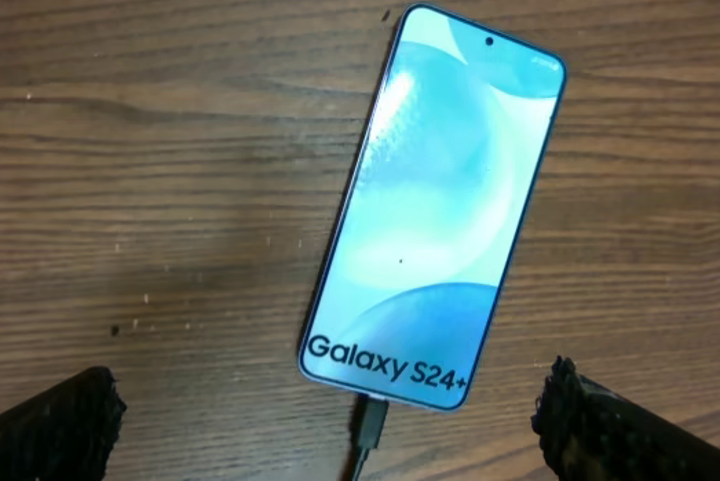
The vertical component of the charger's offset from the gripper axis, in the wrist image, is 0.084 meters down.
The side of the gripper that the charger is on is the right.
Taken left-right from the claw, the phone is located 0.042 meters to the right.
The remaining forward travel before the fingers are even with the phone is 0.096 meters.
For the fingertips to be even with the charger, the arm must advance 0.062 meters.
